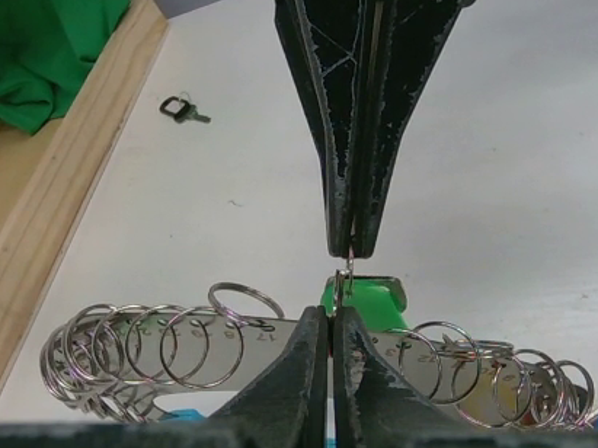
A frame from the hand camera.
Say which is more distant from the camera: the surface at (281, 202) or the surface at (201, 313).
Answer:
surface at (281, 202)
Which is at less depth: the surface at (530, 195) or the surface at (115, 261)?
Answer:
surface at (530, 195)
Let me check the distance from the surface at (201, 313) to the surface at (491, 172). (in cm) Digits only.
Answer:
25.9
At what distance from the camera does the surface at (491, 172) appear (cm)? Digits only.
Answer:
35.8
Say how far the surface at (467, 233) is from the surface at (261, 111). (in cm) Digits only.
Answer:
25.3
